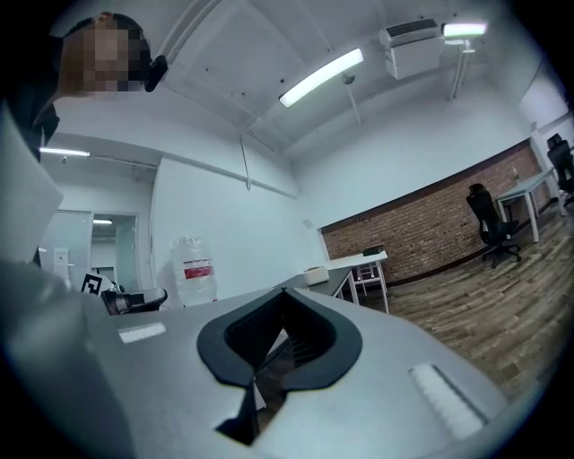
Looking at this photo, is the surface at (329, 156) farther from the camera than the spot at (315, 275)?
Yes.
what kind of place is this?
it looks like an office or workspace with white walls and a wood-look floor.
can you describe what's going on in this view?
it's a fisheye view from a gripper, with its black jaws over a grey surface and a big clear bottle with a red label standing nearby. a person with a blurred face leans in at the top left. behind that there are desks, black office chairs and bright ceiling lights.
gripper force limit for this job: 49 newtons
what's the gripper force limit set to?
it's set to 49 newtons.
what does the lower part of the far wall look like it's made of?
it looks like brown brick.
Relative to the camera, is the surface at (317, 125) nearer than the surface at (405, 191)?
No.
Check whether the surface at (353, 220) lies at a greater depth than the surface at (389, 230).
Yes.
